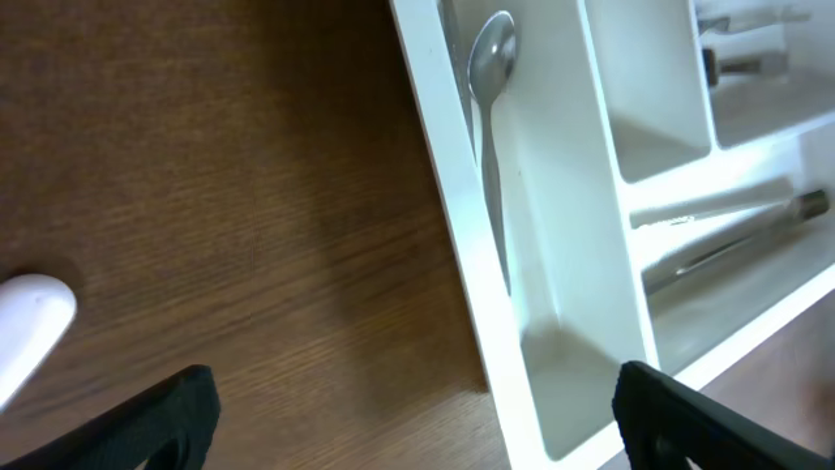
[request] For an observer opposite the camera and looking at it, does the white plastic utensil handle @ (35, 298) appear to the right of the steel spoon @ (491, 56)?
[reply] Yes
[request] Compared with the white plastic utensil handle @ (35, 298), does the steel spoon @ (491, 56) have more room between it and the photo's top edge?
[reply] No
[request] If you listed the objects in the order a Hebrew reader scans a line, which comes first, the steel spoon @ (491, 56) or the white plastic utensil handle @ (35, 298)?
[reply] The steel spoon
